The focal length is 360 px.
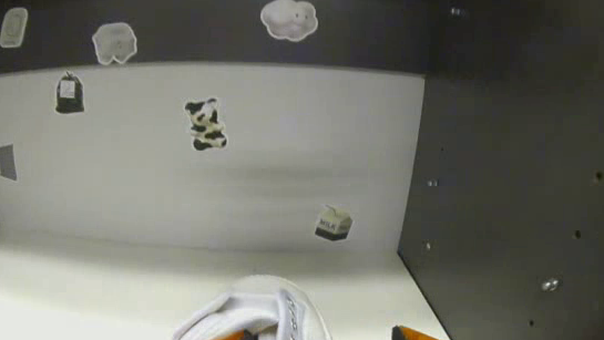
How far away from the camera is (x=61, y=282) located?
10.45 inches

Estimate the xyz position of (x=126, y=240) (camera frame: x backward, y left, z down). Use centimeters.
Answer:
(-35.0, 19.4, 8.9)

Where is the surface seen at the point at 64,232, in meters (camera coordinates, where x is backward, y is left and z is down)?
(-0.342, 0.279, 0.082)

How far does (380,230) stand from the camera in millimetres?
366

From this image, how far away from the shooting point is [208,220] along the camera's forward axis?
34.6 cm

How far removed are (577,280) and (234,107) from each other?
0.948ft

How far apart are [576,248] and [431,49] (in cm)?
23.8

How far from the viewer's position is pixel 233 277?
317mm

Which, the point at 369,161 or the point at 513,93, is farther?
the point at 369,161

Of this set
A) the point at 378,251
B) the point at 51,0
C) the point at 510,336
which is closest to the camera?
the point at 510,336

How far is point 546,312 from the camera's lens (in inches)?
5.09

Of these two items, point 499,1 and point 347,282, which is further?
point 347,282

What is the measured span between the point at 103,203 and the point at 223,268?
150 millimetres

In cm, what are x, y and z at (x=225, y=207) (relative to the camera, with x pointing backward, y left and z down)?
(-34.2, 7.6, 4.2)

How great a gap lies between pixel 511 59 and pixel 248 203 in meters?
0.268

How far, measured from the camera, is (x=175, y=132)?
310 millimetres

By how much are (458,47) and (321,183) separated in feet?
0.617

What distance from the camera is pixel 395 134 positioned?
32.7cm

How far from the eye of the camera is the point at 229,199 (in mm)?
339

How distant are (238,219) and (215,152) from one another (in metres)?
0.082

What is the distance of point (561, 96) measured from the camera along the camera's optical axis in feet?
0.432

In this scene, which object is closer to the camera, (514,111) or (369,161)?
(514,111)

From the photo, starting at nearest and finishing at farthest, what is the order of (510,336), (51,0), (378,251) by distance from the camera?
(510,336) → (51,0) → (378,251)
